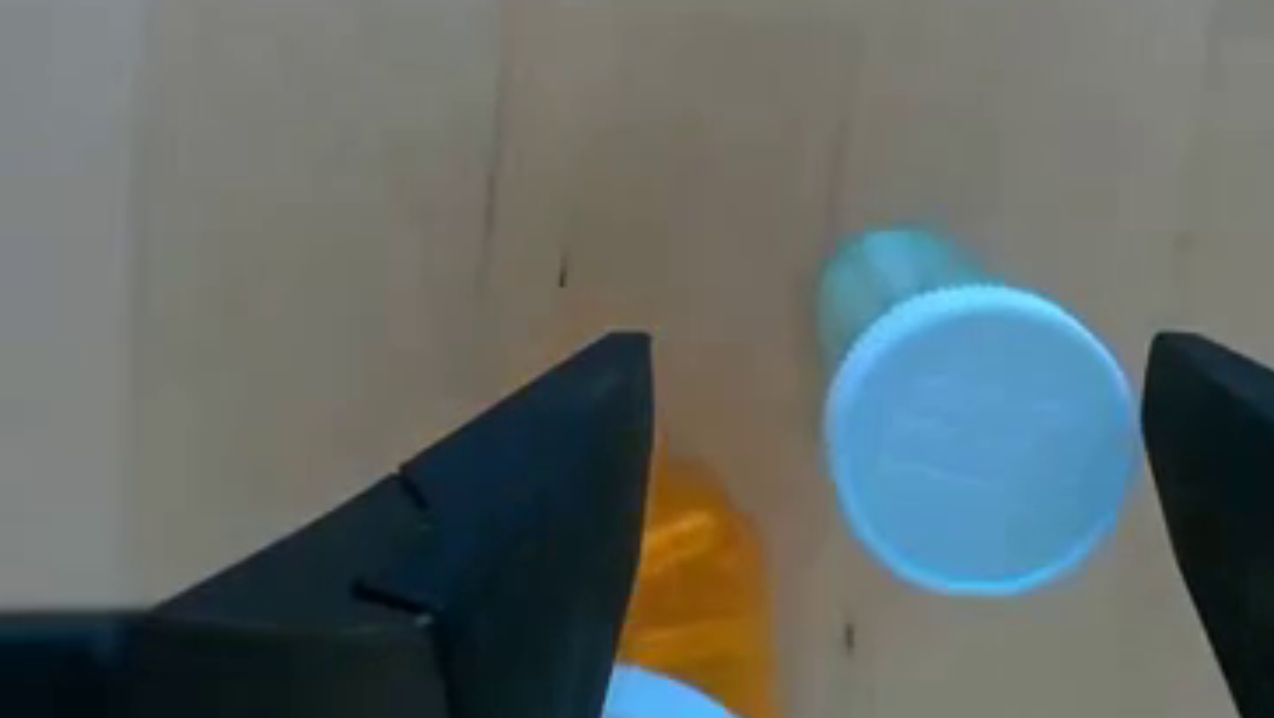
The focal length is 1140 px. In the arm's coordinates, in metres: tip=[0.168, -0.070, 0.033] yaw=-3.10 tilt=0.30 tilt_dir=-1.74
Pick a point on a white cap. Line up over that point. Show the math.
White cap: pixel (974, 432)
Where the gripper would land: (895, 397)
Gap right in the picture: about 0.005 m
Gap up in the picture: about 0.001 m
Picture right, in the arm's axes = (cos(yaw), sin(yaw)) = (cos(-3.10), sin(-3.10)) = (-0.999, -0.042)
Picture up, in the arm's axes = (-sin(yaw), cos(yaw)) = (0.042, -0.999)
Move = gap right * picture right + gap up * picture up = 0.005 * (-0.999, -0.042) + 0.001 * (0.042, -0.999) = (-0.005, -0.001) m
New position = tip + move = (0.168, -0.070) + (-0.005, -0.001) = (0.163, -0.071) m
Length of the move = sqrt((-0.005)^2 + (-0.001)^2) = 0.005 m
Lined up to begin with (within 0.02 m)? 0.005 < 0.02, so yes
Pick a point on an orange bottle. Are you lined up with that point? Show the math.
Orange bottle: pixel (698, 558)
Where the gripper would land: (895, 397)
Gap right in the picture: about -0.020 m
Gap up in the picture: about -0.031 m
Picture right, in the arm's axes = (cos(yaw), sin(yaw)) = (cos(-3.10), sin(-3.10)) = (-0.999, -0.042)
Picture up, in the arm's axes = (-sin(yaw), cos(yaw)) = (0.042, -0.999)
Move = gap right * picture right + gap up * picture up = -0.020 * (-0.999, -0.042) + (-0.031) * (0.042, -0.999) = (0.019, 0.032) m
New position = tip + move = (0.168, -0.070) + (0.019, 0.032) = (0.187, -0.038) m
Length of the move = sqrt(0.019^2 + 0.032^2) = 0.037 m
Lined up (within 0.02 m)? 0.037 >= 0.02, so no
